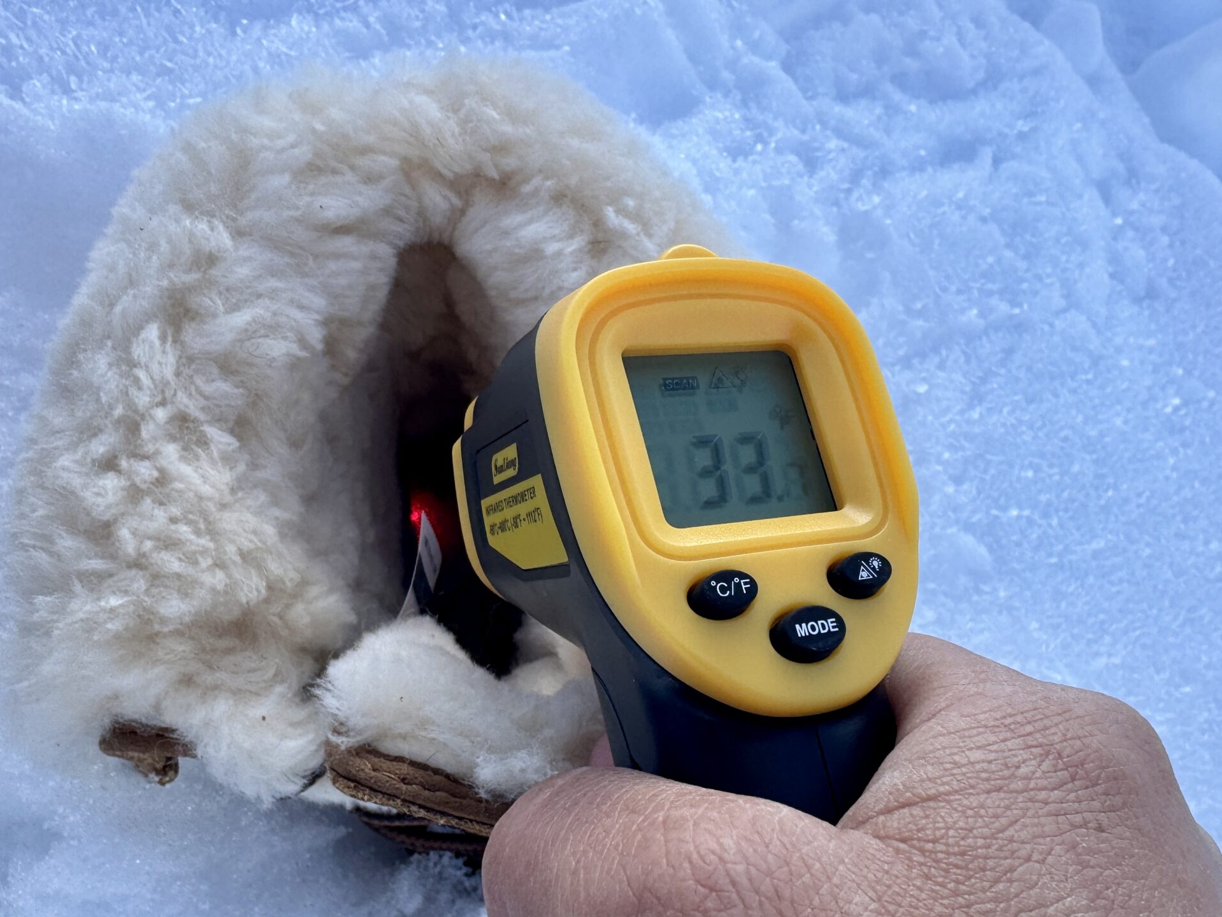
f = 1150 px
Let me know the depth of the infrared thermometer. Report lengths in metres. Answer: around 0.177 m
